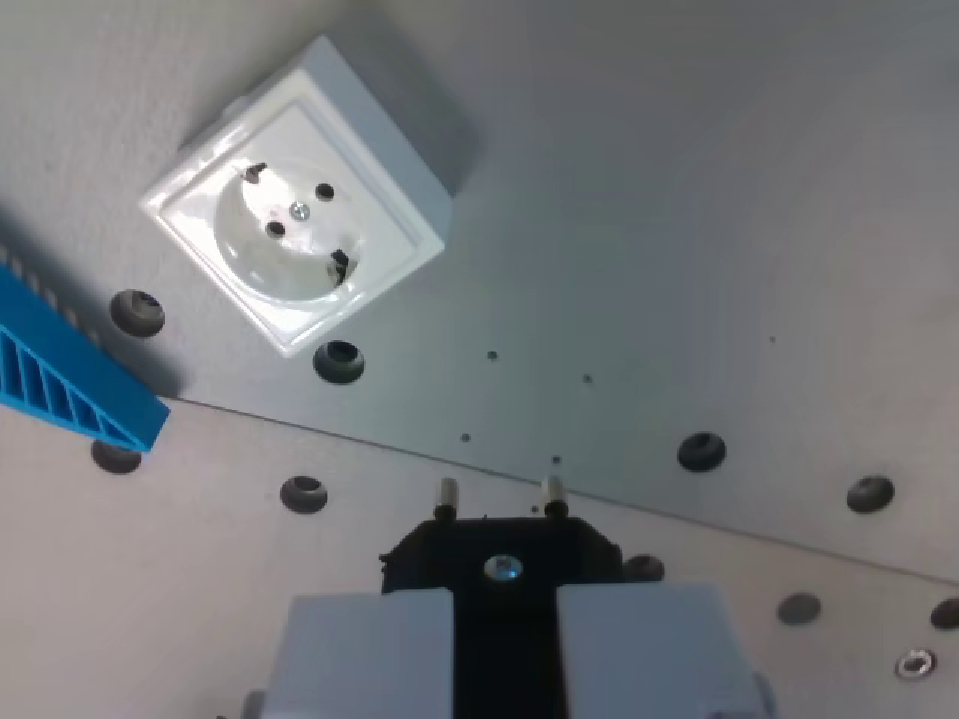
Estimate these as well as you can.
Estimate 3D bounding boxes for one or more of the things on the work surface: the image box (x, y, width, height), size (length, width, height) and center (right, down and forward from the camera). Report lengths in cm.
1. white power socket: [141, 37, 312, 320]; [6.0, 5.9, 5.1]; [-4.9, -4.9, 27.1] cm

